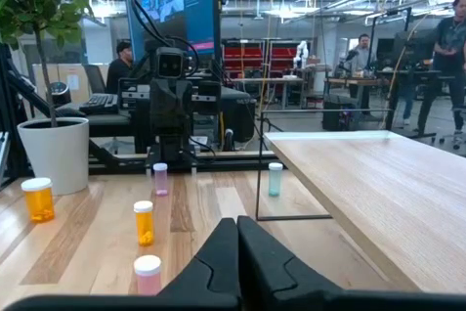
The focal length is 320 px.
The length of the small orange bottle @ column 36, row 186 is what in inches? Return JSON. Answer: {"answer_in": 2.9}
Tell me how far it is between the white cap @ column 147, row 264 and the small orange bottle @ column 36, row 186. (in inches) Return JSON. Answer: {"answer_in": 11.8}
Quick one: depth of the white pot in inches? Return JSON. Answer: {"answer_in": 23.4}
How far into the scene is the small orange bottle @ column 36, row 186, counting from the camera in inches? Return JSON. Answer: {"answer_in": 20.0}
